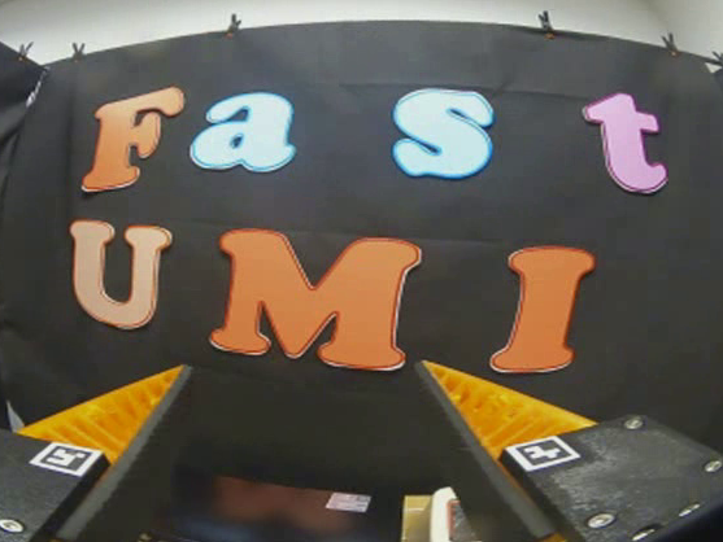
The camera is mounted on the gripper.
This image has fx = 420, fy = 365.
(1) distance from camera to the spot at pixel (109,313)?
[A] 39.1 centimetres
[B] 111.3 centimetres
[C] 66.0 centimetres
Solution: C
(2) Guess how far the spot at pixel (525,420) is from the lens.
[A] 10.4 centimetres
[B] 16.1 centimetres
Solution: A
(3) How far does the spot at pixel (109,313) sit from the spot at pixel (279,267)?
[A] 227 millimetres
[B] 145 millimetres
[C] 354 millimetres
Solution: C
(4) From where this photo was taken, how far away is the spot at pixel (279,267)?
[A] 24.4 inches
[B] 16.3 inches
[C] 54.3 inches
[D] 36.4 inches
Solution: A
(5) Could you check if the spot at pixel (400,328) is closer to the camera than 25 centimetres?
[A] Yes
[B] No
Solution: B
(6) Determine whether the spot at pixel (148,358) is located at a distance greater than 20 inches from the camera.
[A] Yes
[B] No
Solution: A
